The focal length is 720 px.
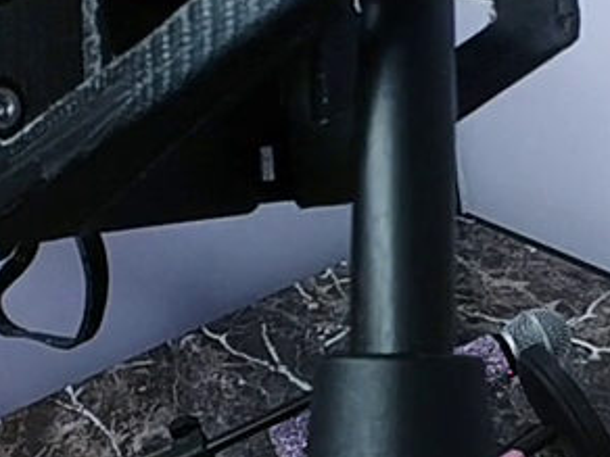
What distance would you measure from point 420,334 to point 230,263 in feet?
2.515

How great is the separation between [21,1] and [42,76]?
1.3 centimetres

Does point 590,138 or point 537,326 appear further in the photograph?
point 590,138

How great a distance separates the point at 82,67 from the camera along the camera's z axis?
0.357 ft

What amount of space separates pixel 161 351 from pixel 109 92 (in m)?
0.679

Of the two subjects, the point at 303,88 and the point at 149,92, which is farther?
the point at 303,88

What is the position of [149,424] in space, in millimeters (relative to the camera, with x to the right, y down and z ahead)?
(-146, 179, 635)

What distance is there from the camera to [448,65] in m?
0.083

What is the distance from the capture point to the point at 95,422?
0.651 meters

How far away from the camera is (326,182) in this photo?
5.70 inches

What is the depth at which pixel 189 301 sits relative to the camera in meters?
0.820

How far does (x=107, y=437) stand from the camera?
628 mm

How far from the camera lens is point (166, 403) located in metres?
0.660

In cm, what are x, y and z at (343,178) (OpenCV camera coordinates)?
(0.8, -1.0, 14.2)

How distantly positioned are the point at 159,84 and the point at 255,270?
766 millimetres

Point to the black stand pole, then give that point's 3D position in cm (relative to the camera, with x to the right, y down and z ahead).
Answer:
(400,155), at (1.0, -0.8, 7.9)

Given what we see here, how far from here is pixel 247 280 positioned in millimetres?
850

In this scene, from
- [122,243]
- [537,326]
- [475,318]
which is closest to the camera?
[537,326]
